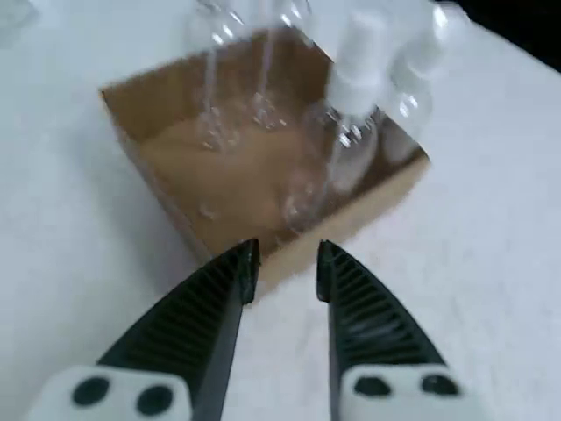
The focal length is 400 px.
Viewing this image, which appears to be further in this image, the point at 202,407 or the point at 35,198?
the point at 35,198

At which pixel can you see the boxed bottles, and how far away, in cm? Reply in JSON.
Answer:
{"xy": [351, 141], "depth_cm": 21.4}

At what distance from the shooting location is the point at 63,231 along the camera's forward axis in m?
0.27

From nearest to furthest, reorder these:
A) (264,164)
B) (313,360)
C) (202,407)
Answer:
(202,407)
(313,360)
(264,164)

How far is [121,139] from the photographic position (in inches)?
11.39

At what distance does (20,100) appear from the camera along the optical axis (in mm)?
334

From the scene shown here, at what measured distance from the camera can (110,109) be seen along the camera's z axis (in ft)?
0.88

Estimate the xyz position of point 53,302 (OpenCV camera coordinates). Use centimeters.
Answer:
(-13.7, 6.0, 24.6)

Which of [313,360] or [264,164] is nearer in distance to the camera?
[313,360]

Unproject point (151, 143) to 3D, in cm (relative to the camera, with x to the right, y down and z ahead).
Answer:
(-9.9, -4.9, 31.6)

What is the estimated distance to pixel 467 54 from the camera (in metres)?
0.43

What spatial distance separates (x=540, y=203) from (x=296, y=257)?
22.4 cm

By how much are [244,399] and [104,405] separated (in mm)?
172

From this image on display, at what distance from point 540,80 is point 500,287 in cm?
26.6

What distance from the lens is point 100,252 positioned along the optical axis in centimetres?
26.7

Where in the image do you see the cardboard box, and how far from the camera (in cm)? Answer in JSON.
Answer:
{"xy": [237, 167], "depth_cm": 31.3}

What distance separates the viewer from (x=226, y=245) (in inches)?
10.84

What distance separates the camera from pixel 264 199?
29.9 centimetres

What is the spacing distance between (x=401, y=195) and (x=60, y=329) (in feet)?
0.79
